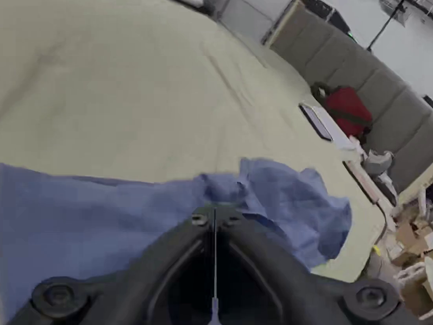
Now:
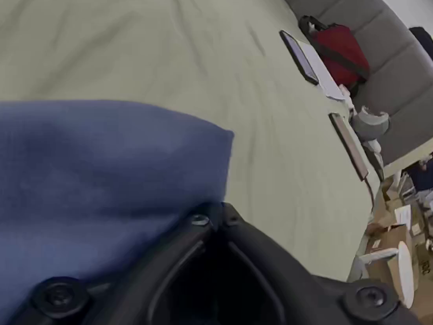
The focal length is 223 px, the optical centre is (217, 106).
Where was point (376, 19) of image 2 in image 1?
[373, 76]
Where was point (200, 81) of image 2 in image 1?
[267, 153]
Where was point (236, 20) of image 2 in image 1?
[272, 106]
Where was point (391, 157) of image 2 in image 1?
[403, 186]
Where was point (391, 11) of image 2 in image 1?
[384, 66]
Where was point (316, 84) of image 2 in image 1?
[330, 140]
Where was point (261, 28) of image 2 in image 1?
[287, 107]
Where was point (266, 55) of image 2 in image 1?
[294, 128]
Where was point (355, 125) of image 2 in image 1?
[366, 166]
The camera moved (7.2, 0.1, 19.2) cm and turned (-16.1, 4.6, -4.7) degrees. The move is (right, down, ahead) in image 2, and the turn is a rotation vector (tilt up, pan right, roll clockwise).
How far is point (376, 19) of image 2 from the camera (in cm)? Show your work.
Same point in image 1: (373, 76)
Lens distortion: too large to triangulate
Depth by eye: about 65.8 cm
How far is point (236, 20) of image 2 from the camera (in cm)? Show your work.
Same point in image 1: (272, 106)
Lens distortion: too large to triangulate
Depth by eye: about 38.6 cm
